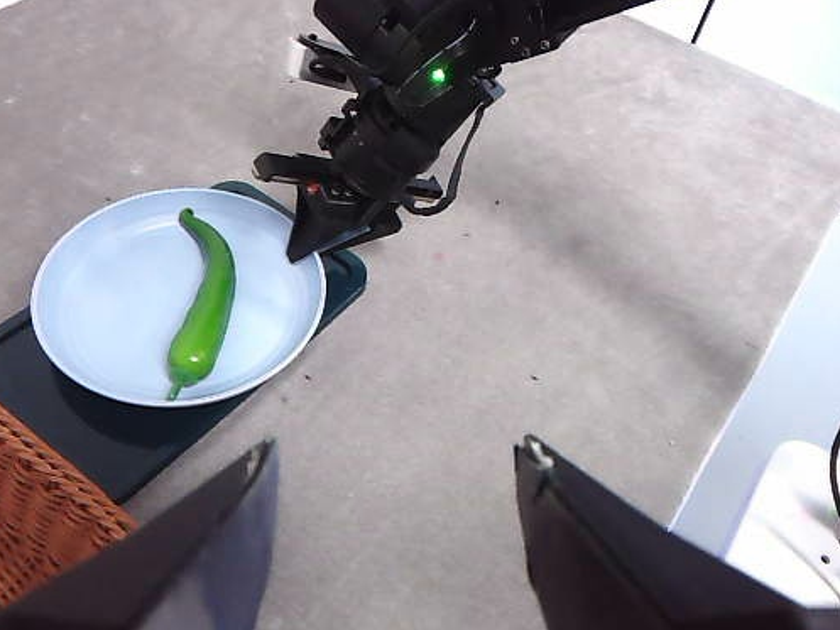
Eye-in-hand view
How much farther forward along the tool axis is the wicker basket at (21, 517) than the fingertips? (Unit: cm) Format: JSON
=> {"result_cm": 25}
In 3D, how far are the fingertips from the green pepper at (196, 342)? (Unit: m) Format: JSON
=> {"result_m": 0.41}
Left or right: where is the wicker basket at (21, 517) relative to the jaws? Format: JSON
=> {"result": "left"}
